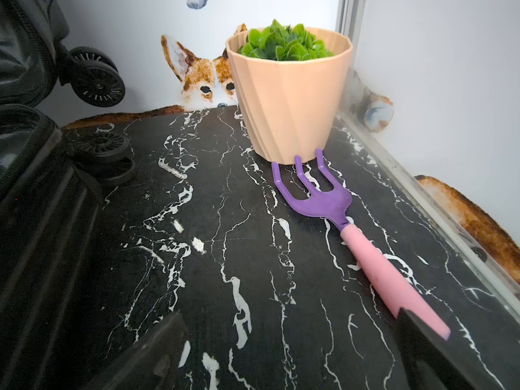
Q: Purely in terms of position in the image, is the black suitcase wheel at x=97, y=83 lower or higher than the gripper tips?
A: higher
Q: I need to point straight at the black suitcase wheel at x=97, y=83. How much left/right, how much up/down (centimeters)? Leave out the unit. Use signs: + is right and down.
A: -24.0, -8.5
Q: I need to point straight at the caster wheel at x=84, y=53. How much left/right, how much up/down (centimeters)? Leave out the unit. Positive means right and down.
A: -24.5, -11.4
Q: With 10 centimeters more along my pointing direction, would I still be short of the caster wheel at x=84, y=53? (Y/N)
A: Y
